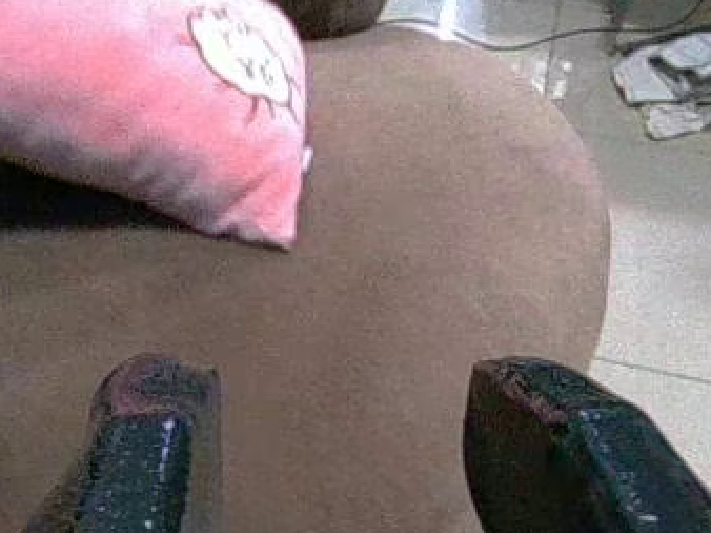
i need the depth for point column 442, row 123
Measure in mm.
697
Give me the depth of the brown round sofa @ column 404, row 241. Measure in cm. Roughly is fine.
57
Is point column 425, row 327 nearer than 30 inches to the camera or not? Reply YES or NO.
YES
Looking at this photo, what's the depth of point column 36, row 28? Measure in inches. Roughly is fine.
19
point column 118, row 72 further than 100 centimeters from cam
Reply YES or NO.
NO
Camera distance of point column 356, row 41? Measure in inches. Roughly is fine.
34
